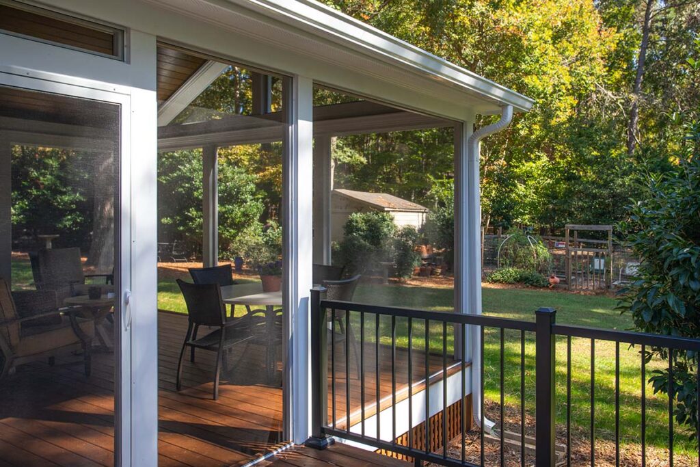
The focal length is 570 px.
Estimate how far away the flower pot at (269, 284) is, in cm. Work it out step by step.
Edges: (261, 283), (281, 283)
True size ≈ 11.3 cm
Size in pixels = 281 - 261 = 20 px
Depth = focal length * true size / size in pixels = 570 * 11.3 / 20 = 322.1 cm
